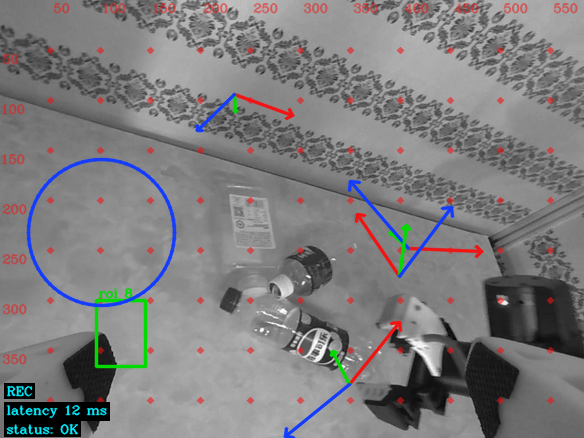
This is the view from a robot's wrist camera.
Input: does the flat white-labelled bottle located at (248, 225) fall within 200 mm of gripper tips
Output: No
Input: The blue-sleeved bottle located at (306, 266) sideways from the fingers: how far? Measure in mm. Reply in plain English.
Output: The lateral offset of the blue-sleeved bottle located at (306, 266) from the gripper fingertips is 24 mm right.
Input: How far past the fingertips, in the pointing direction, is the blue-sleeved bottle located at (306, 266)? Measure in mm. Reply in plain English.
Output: The approach-axis offset between the TCP and the blue-sleeved bottle located at (306, 266) is 352 mm.
